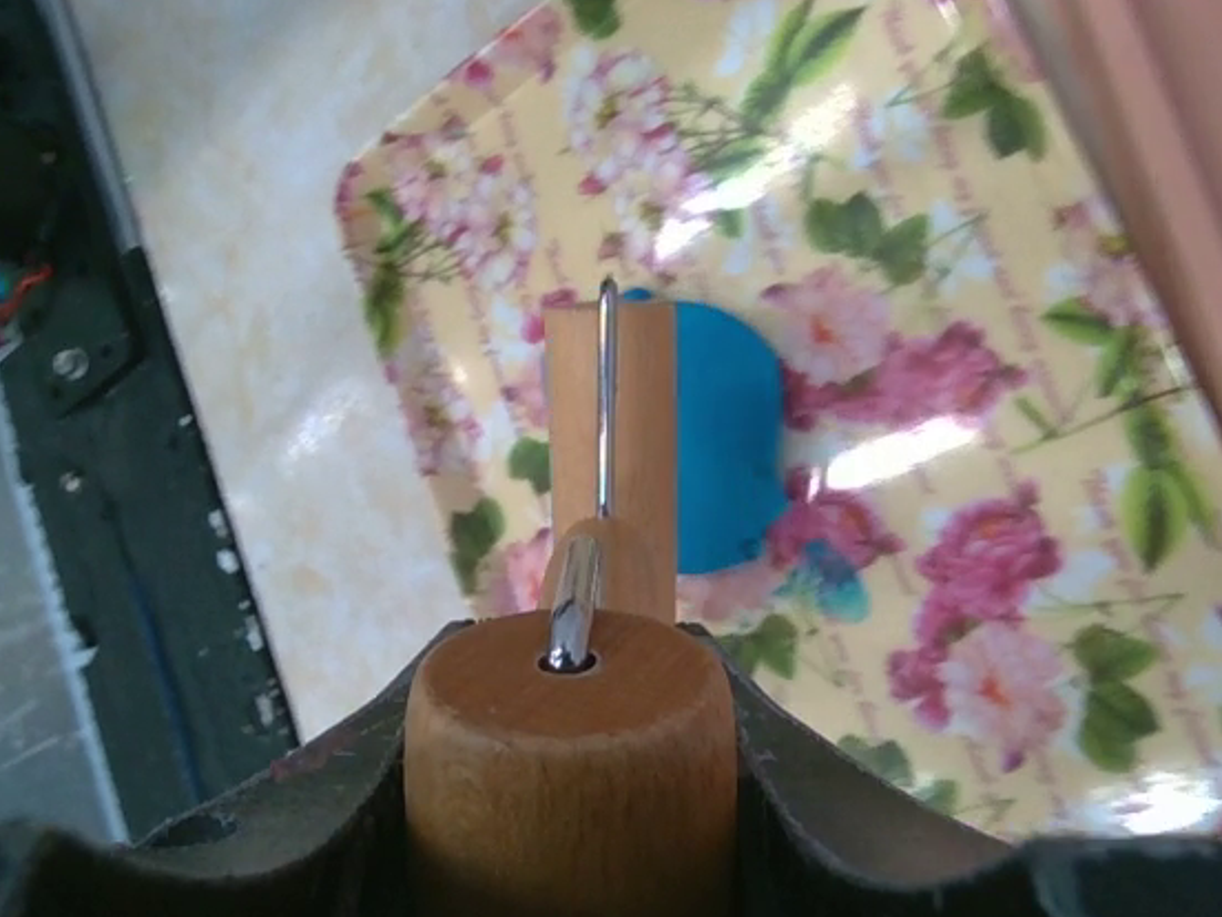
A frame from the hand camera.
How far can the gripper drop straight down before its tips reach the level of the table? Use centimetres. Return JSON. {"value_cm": 14.7}
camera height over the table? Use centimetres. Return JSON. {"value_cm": 27.6}
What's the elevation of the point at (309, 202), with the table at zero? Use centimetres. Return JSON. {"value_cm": 0.0}
